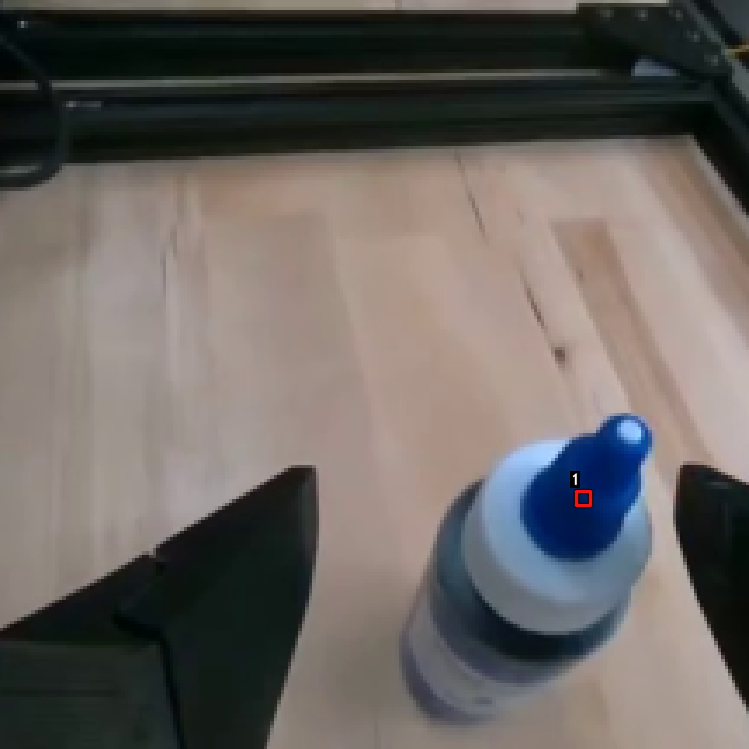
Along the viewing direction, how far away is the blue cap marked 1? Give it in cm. 9.1 cm
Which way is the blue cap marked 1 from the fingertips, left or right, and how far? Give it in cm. right: 0.9 cm
